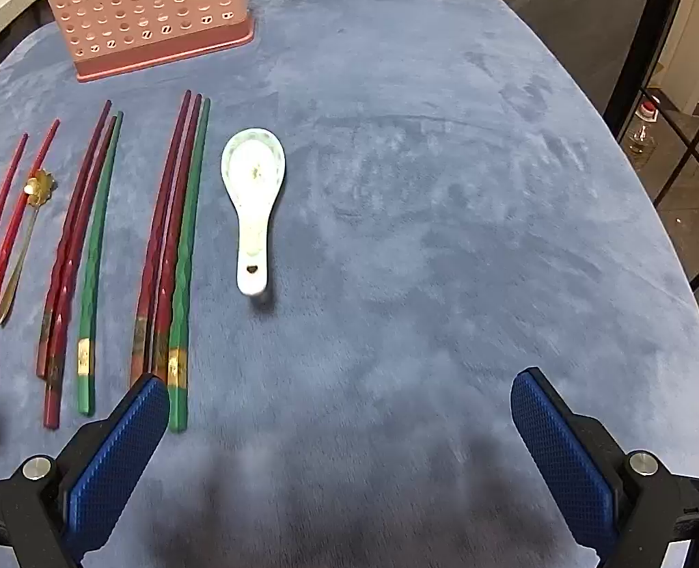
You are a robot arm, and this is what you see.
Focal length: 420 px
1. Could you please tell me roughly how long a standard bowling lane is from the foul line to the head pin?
It is 60 feet, or about 18.3 metres, from the foul line to the head pin.
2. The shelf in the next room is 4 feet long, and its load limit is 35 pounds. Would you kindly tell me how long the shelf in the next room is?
The shelf in the next room is 4 feet long.
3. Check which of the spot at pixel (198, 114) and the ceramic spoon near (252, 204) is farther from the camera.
the spot at pixel (198, 114)
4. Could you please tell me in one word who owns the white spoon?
Unknown
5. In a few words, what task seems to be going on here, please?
Sorting or arranging utensils
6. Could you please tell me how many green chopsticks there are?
There are two green chopsticks.
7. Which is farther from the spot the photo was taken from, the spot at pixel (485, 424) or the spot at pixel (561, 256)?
the spot at pixel (561, 256)
